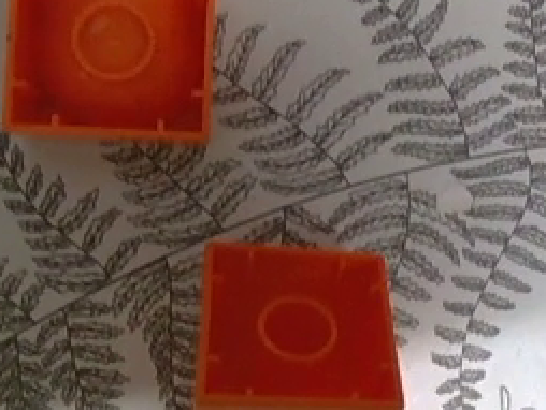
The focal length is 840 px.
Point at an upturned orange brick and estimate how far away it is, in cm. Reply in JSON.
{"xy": [297, 363], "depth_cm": 13.2}
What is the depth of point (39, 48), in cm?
13.4
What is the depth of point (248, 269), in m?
0.143
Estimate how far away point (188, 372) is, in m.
0.152
